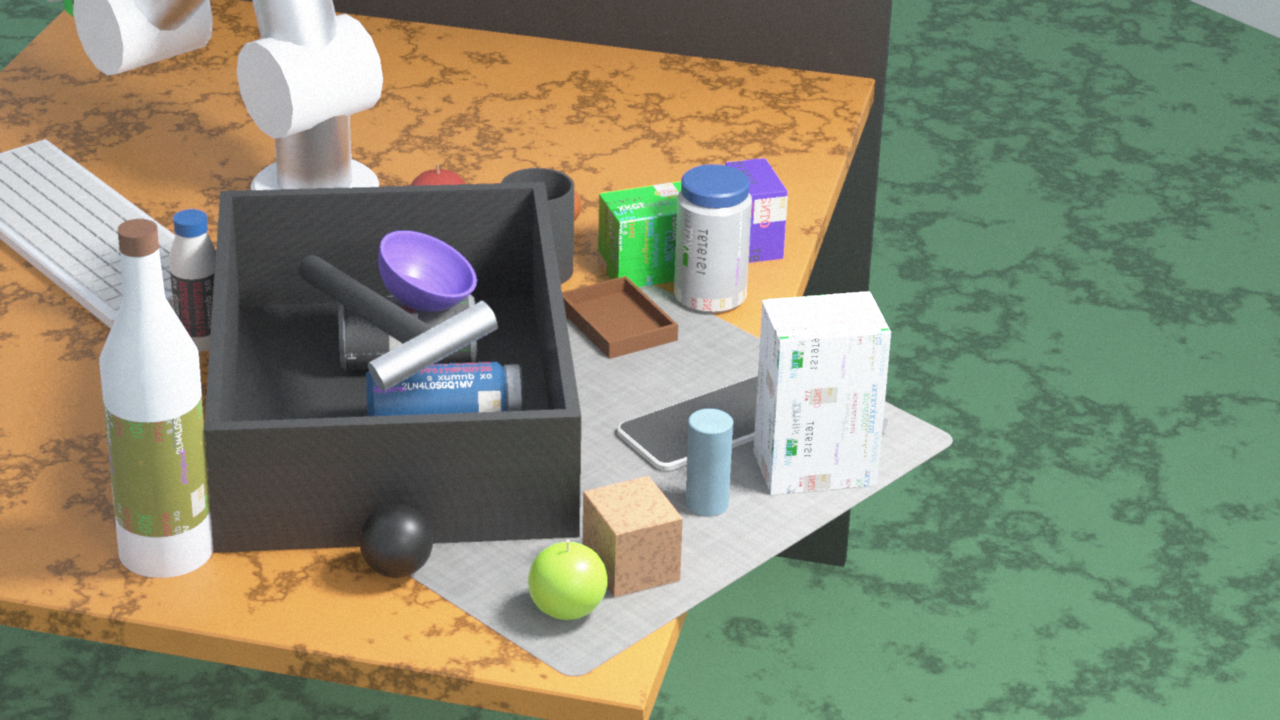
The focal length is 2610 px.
Depth to the ball at (396, 541), please. Give it in m. 2.07 m
Depth to the box at (821, 392), please. Give it in m. 2.17 m
Depth to the spot at pixel (426, 469), please. Give it in m. 2.11 m
